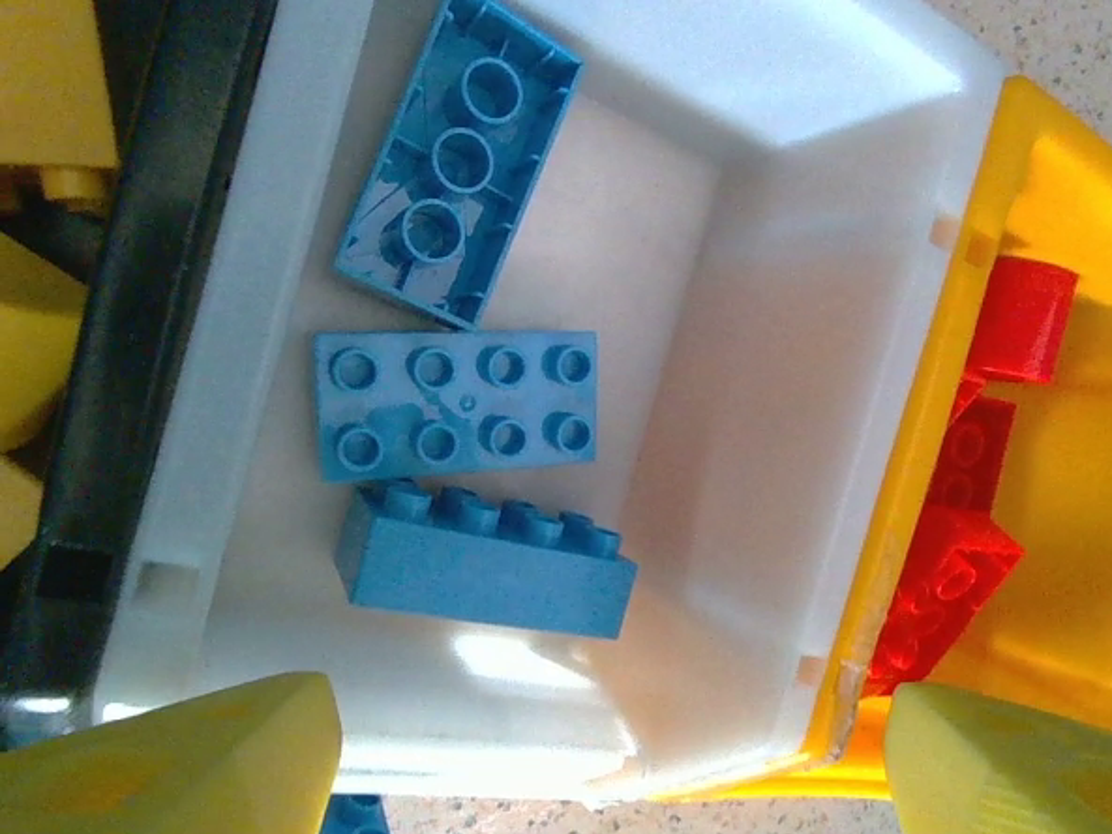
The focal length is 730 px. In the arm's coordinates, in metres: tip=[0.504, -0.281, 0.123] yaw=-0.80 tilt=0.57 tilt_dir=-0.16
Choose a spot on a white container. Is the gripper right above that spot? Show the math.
White container: at (747, 205)
Where the gripper would land: (460, 568)
Gap right in the image ≈ 0.079 m
Gap up in the image ≈ 0.082 m
Image right, in the arm's axes = (cos(yaw), sin(yaw)) = (cos(-0.80), sin(-0.80)) = (0.697, -0.717)
Image up, in the arm's axes = (-sin(yaw), cos(yaw)) = (0.717, 0.697)
Move = gap right × image right + gap up × image up = 0.079 × (0.697, -0.717) + 0.082 × (0.717, 0.697) = (0.114, 0.001) m
Goal = tip + move = (0.504, -0.281) + (0.114, 0.001) = (0.618, -0.280) m
Distance to move = √(0.114² + 0.001²) = 0.114 m
Lined up (within 0.02 m)? 0.114 ≥ 0.02, so no
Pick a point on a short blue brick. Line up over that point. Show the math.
Short blue brick: at (415, 403)
Where the gripper would land: (460, 568)
Gap right in the image ≈ -0.005 m
Gap up in the image ≈ 0.035 m
Image right, in the arm's axes = (cos(yaw), sin(yaw)) = (cos(-0.80), sin(-0.80)) = (0.697, -0.717)
Image up, in the arm's axes = (-sin(yaw), cos(yaw)) = (0.717, 0.697)
Move = gap right × image right + gap up × image up = -0.005 × (0.697, -0.717) + 0.035 × (0.717, 0.697) = (0.022, 0.028) m
Goal = tip + move = (0.504, -0.281) + (0.022, 0.028) = (0.526, -0.253) m
Distance to move = √(0.022² + 0.028²) = 0.036 m
Already lined up (within 0.02 m)? 0.036 ≥ 0.02, so no
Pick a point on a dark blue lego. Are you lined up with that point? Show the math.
Dark blue lego: at (435, 220)
Where the gripper would land: (460, 568)
Gap right in the image ≈ 0.000 m
Gap up in the image ≈ 0.074 m
Image right, in the arm's axes = (cos(yaw), sin(yaw)) = (cos(-0.80), sin(-0.80)) = (0.697, -0.717)
Image up, in the arm's axes = (-sin(yaw), cos(yaw)) = (0.717, 0.697)
Move = gap right × image right + gap up × image up = 0.000 × (0.697, -0.717) + 0.074 × (0.717, 0.697) = (0.053, 0.052) m
Goal = tip + move = (0.504, -0.281) + (0.053, 0.052) = (0.557, -0.229) m
Distance to move = √(0.053² + 0.052²) = 0.074 m
Lined up (within 0.02 m)? 0.074 ≥ 0.02, so no
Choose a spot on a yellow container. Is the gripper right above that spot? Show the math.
Yellow container: at (1097, 497)
Where the gripper would land: (460, 568)
Gap right in the image ≈ 0.184 m
Gap up in the image ≈ 0.003 m
Image right, in the arm's axes = (cos(yaw), sin(yaw)) = (cos(-0.80), sin(-0.80)) = (0.697, -0.717)
Image up, in the arm's axes = (-sin(yaw), cos(yaw)) = (0.717, 0.697)
Move = gap right × image right + gap up × image up = 0.184 × (0.697, -0.717) + 0.003 × (0.717, 0.697) = (0.130, -0.130) m
Goal = tip + move = (0.504, -0.281) + (0.130, -0.130) = (0.634, -0.411) m
Distance to move = √(0.130² + (-0.130)²) = 0.184 m
Lined up (within 0.02 m)? 0.184 ≥ 0.02, so no
